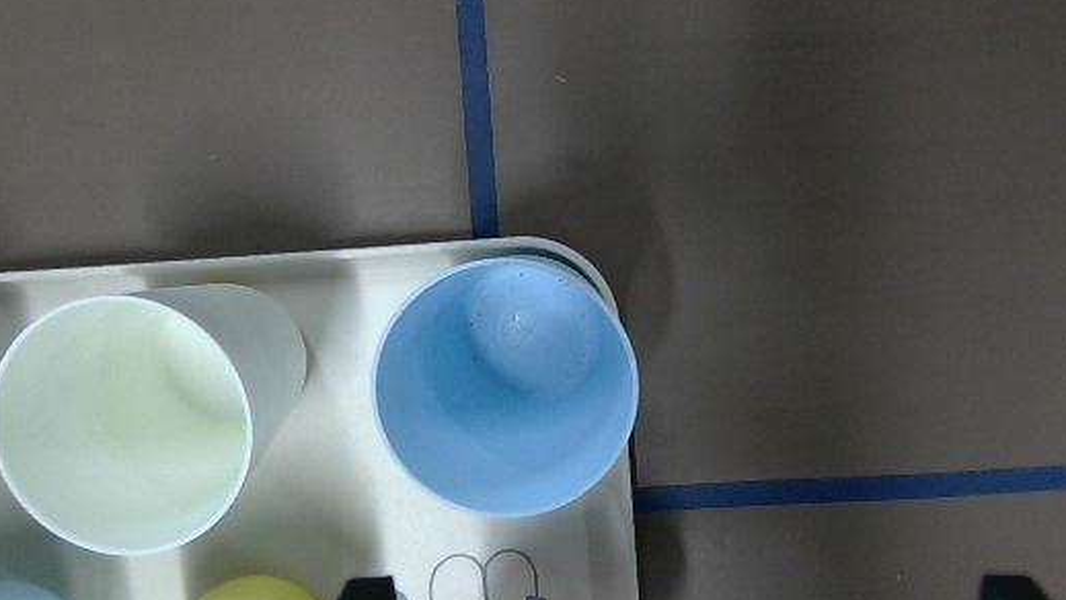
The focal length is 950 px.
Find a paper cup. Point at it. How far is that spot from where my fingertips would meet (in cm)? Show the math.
Where the fingertips would meet: at (697, 594), depth ~ 16.0 cm
Paper cup: at (136, 403), depth ~ 31.9 cm
Forward = object depth - fingertip depth = 31.9 - 16.0 = 15.9 cm
Right of the fingertips ~ -17.6 cm
Down from the fingertips ~ -0.7 cm
Total distance = sqrt(forward**2 + right**2 + down**2) = sqrt(15.9**2 + (-17.6)**2 + (-0.7)**2) = 23.7 cm
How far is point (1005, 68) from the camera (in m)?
0.345
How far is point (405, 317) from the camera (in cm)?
27.8
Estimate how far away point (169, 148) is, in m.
0.344
